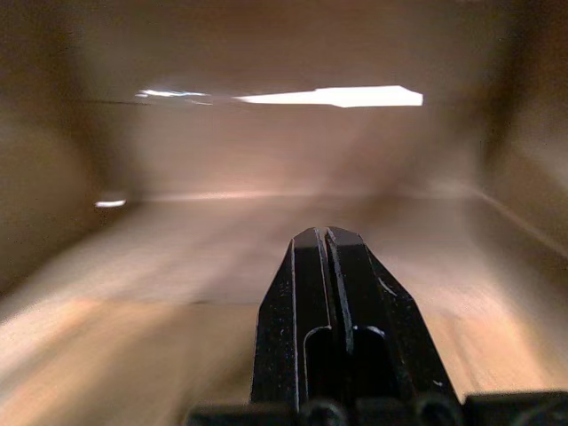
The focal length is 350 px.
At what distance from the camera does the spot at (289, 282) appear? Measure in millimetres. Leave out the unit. 73
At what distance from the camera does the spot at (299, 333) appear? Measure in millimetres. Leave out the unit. 63
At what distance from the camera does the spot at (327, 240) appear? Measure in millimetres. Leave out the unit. 85
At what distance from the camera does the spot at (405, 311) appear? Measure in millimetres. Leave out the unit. 66
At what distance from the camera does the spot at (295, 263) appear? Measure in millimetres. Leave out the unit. 78
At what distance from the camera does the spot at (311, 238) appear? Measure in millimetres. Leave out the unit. 86
